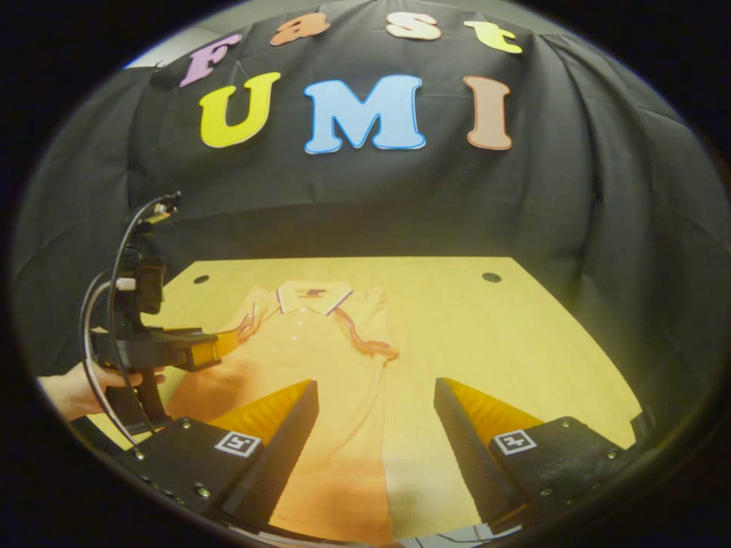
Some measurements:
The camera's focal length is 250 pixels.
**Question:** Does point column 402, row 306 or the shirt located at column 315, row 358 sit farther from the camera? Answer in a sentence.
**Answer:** I think point column 402, row 306.

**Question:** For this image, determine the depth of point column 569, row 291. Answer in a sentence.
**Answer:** It's 624 mm away.

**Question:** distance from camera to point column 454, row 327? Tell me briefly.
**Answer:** Somewhere near 427 mm.

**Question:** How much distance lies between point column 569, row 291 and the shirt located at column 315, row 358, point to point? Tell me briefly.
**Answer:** Roughly 839 mm.

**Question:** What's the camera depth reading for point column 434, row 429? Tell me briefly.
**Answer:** Roughly 241 mm from the viewpoint.

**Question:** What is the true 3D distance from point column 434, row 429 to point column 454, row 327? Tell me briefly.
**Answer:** 231 mm

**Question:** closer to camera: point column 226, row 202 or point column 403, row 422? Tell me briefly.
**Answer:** Going with point column 403, row 422.

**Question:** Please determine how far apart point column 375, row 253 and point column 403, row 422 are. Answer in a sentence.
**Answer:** It's about 575 mm.

